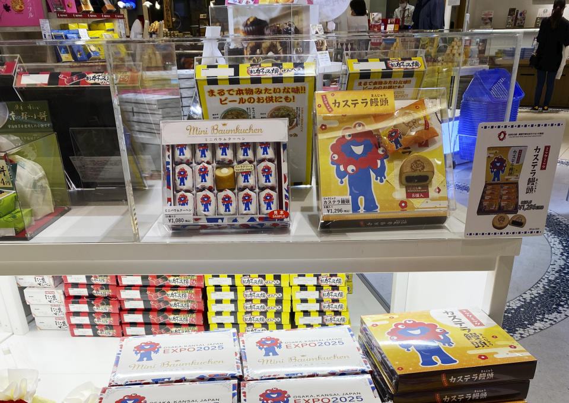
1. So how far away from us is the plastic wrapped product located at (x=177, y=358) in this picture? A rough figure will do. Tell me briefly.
Looks like 1200 mm.
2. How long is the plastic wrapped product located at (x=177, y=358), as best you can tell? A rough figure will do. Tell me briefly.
Around 262 mm, longest side.
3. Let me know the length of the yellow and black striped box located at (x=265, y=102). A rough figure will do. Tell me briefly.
260 mm.
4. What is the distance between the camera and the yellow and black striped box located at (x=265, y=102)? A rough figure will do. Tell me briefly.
Roughly 1130 mm from the viewpoint.
